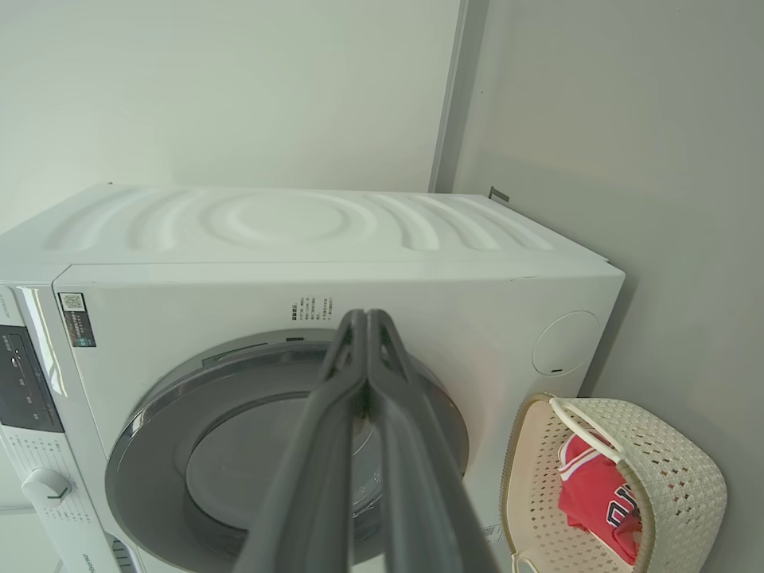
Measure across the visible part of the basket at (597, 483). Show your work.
Actual span ≈ 26.2 cm
Edges: (502, 483), (724, 483)
Span in the image = 724 − 502 = 222 px
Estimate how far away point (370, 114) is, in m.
0.89
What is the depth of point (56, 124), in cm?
81.6
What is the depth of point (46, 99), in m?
0.79
